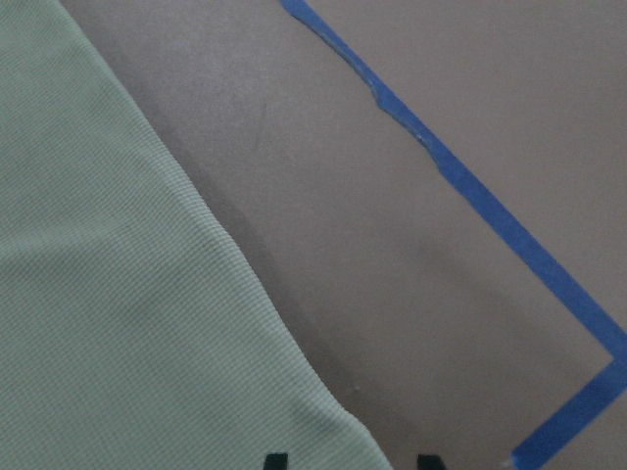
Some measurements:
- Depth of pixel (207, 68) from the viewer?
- 21.2 cm.
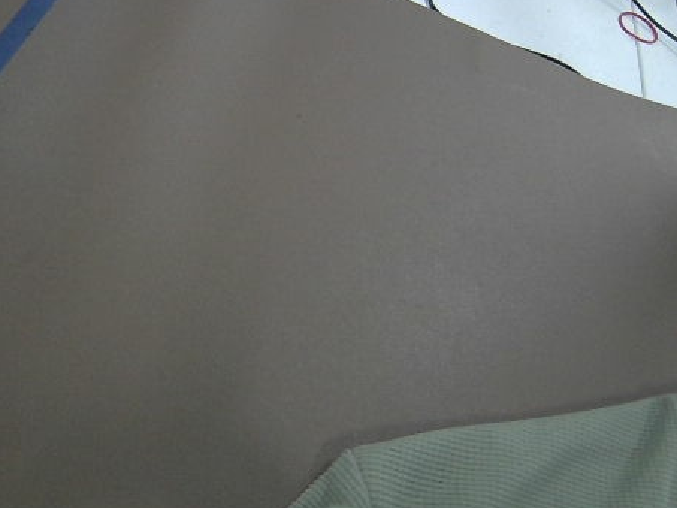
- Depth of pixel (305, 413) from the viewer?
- 23.4 cm.
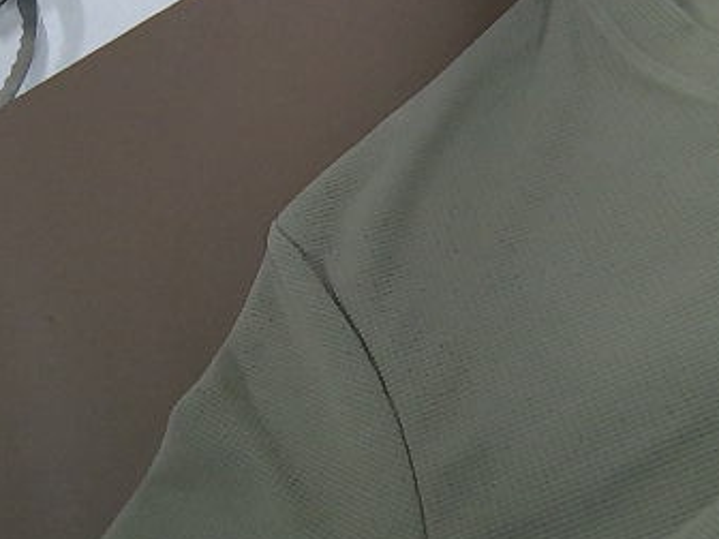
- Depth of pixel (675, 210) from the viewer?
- 32.6 cm.
